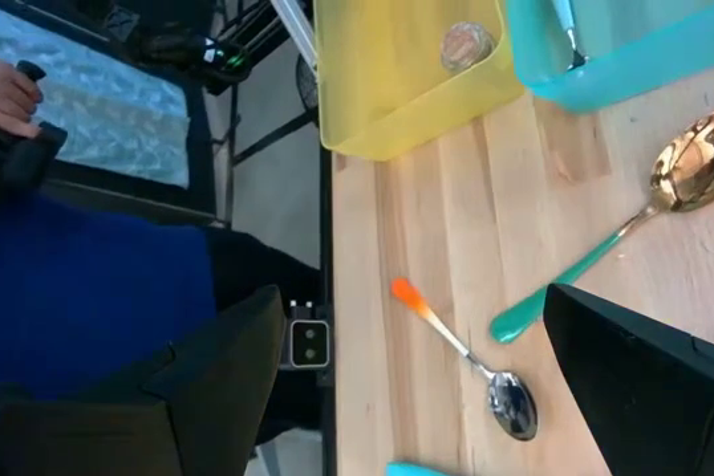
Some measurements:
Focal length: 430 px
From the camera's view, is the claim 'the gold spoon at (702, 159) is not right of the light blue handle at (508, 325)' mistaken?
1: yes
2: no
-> 1
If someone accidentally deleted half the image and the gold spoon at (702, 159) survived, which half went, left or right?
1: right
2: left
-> 2
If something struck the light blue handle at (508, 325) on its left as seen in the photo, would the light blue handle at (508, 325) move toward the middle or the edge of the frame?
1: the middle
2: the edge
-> 2
